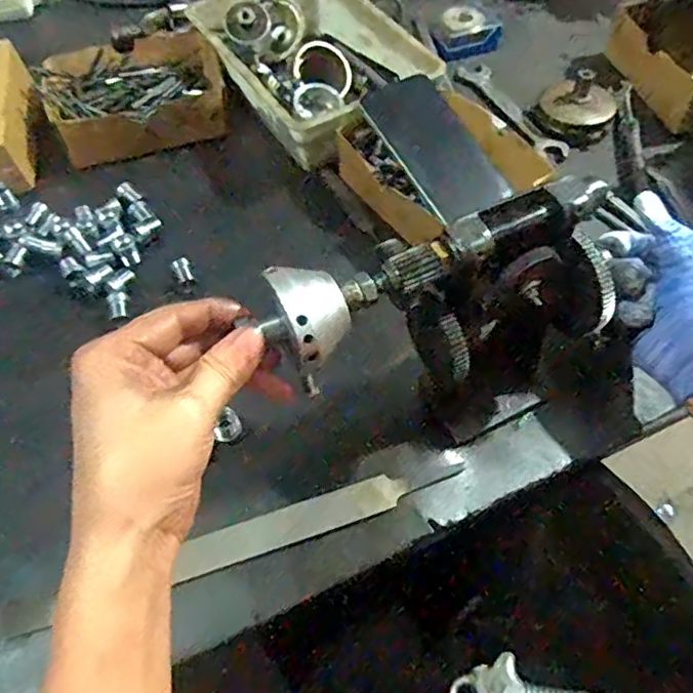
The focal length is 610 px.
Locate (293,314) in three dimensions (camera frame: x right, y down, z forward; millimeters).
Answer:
(-24, -15, 273)

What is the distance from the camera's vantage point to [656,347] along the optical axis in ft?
1.334

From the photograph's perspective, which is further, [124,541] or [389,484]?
[389,484]

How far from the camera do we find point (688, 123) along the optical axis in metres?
0.610

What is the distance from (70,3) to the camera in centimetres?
77.3

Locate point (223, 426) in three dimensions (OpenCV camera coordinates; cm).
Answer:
(-8.7, 5.7, 43.1)

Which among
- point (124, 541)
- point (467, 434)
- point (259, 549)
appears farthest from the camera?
point (467, 434)

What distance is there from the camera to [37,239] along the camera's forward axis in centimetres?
54.0

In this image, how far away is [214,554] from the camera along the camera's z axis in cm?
38.1

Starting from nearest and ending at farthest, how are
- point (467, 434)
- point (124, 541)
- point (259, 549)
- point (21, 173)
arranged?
point (124, 541), point (259, 549), point (467, 434), point (21, 173)

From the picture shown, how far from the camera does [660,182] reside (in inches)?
22.79

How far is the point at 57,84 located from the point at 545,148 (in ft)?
1.642

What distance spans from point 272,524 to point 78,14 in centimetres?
71.1

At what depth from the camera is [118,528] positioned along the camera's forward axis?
228 millimetres

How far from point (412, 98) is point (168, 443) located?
0.427m

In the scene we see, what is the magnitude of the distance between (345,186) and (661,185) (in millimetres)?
301

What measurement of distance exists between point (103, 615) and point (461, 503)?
0.252 metres

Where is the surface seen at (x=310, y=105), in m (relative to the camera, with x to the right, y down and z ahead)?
(-0.036, -0.236, 0.592)

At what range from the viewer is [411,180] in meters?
0.535

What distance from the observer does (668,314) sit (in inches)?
15.79

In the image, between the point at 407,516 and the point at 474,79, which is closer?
the point at 407,516

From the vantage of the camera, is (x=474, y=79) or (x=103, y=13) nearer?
(x=474, y=79)

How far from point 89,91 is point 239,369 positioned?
19.22 inches
